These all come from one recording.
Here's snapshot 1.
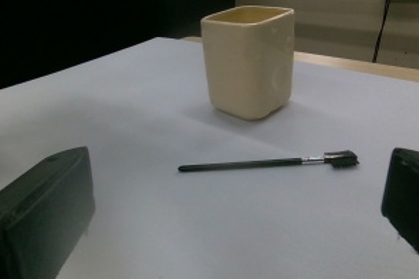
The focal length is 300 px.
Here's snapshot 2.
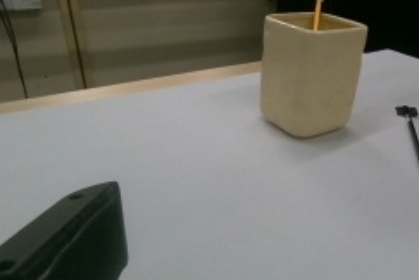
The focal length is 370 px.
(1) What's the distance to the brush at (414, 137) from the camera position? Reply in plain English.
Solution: Somewhere near 40 centimeters.
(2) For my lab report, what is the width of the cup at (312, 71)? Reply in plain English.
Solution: 10 centimeters
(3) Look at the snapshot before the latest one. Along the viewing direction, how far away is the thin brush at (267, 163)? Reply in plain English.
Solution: Estimated at 27 centimeters.
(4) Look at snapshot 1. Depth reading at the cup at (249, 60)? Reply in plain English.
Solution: Approximately 30 centimeters.
